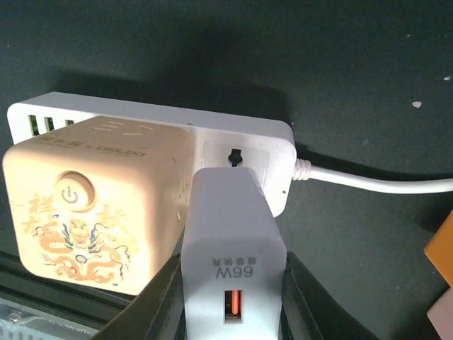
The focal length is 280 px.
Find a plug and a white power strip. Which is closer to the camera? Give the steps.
Plug: at (233, 254), depth ≈ 7.2 cm
White power strip: at (263, 142), depth ≈ 13.6 cm
Depths: 7.2 < 13.6
Answer: plug
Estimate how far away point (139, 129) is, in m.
0.123
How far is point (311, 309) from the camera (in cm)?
6.1
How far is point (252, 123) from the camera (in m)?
0.149
